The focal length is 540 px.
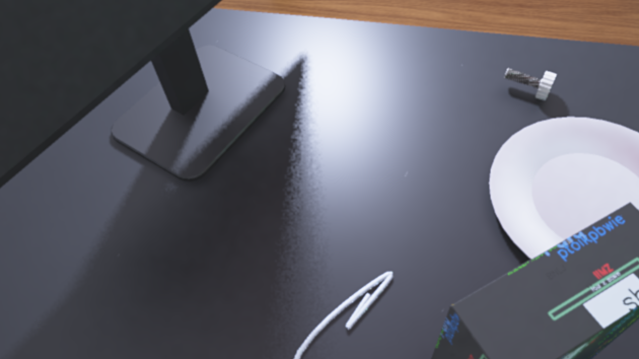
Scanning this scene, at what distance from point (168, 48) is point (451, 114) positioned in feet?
1.282

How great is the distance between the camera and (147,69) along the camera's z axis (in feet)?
2.758

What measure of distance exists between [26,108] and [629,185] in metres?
0.693

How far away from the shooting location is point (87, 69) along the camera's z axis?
57.9 cm

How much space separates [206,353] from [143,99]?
15.41 inches

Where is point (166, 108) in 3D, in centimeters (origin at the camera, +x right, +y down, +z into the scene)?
(-22.0, -10.3, 77.8)

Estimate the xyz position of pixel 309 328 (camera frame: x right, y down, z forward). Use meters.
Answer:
(-0.011, 0.162, 0.592)

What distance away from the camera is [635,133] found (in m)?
0.697

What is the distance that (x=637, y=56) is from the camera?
2.607ft

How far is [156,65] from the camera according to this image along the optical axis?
700 millimetres

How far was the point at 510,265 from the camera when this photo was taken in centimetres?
61.9

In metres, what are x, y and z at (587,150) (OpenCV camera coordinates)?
(0.350, -0.038, 0.697)

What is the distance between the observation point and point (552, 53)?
80.9 cm

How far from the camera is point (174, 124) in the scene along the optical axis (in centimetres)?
75.9

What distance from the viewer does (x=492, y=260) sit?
0.624 m
